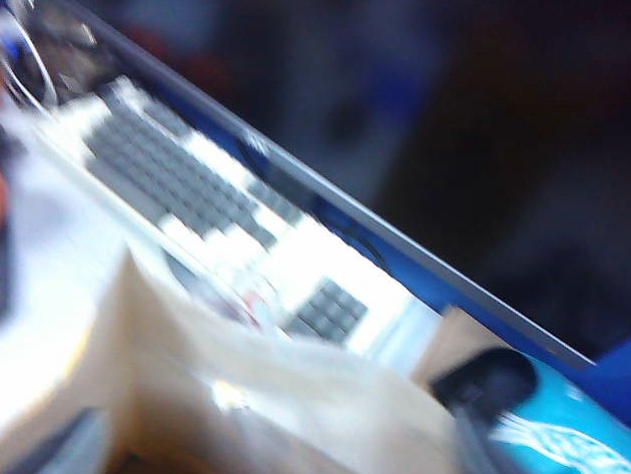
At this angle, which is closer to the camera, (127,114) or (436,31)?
(436,31)

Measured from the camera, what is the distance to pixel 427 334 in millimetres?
512

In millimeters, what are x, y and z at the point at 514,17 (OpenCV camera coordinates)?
(104, -115, 238)

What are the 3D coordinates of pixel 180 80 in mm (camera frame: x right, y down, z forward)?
(-120, -140, 409)

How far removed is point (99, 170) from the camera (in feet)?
1.666

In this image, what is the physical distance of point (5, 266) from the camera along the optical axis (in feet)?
1.368

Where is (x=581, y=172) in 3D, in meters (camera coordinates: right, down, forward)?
(0.152, -0.037, 0.260)

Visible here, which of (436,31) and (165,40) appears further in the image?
(165,40)

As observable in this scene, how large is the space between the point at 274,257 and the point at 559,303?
10.88 inches

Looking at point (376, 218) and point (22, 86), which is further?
point (22, 86)

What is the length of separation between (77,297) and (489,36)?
412mm

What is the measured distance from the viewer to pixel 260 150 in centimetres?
40.1

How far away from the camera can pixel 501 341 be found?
1.711 feet

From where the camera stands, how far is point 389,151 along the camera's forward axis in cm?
32.5

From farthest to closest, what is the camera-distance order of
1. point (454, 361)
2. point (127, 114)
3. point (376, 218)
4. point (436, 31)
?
point (127, 114), point (454, 361), point (376, 218), point (436, 31)

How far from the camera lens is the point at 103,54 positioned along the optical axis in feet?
1.797

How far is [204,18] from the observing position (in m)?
0.357

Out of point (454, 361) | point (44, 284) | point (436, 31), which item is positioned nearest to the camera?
point (436, 31)

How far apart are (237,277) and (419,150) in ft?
0.782

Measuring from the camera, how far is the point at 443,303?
546mm

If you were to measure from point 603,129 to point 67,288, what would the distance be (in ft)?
1.491

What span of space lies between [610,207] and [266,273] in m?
0.312
